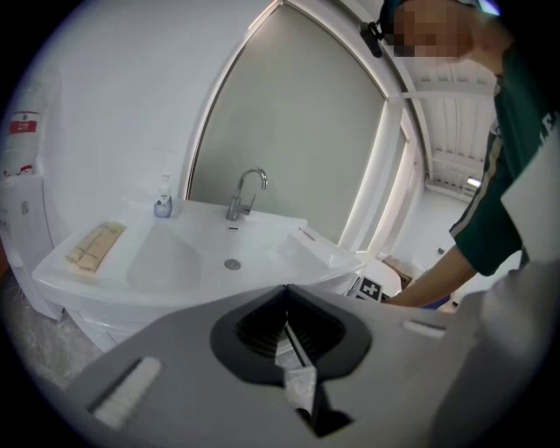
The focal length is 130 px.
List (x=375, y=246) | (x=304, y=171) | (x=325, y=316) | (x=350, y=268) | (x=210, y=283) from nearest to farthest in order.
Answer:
(x=325, y=316), (x=210, y=283), (x=350, y=268), (x=304, y=171), (x=375, y=246)

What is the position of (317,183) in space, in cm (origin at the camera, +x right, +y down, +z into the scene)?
(27.8, -31.3, 101.4)

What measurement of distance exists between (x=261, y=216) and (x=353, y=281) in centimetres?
56.7

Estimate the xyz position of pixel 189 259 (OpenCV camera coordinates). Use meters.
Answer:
(-0.342, 0.137, 0.417)

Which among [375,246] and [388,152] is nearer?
[388,152]

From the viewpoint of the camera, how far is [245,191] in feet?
2.518

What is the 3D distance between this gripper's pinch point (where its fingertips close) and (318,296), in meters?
0.031

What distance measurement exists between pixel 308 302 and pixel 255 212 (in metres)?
0.656

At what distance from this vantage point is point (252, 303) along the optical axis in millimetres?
77

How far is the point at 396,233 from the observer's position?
7.571 feet

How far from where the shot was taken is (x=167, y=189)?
374 mm

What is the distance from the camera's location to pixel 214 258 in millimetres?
492

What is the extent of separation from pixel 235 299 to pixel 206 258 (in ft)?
1.577

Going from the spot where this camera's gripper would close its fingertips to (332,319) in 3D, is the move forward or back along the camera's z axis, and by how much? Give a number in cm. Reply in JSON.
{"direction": "back", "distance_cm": 5.1}

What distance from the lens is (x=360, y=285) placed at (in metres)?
0.281

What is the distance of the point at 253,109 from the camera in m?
0.599

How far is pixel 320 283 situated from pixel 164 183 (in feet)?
1.993

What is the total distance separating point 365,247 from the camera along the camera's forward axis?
201.5 centimetres

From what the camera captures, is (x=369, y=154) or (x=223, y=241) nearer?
(x=223, y=241)

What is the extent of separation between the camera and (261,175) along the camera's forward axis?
19.28 inches

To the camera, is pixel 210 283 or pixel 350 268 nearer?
pixel 210 283

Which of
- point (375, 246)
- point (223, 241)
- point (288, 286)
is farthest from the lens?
point (375, 246)

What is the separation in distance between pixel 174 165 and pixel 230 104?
44.5cm

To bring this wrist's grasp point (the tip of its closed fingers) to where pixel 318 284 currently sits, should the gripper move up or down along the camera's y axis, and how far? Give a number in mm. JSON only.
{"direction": "down", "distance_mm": 120}

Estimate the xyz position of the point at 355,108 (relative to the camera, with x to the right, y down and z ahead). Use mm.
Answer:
(683, -1068, 901)

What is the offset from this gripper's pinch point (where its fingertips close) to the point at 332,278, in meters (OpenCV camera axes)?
(0.150, 0.124, 0.270)

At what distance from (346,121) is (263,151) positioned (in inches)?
32.62
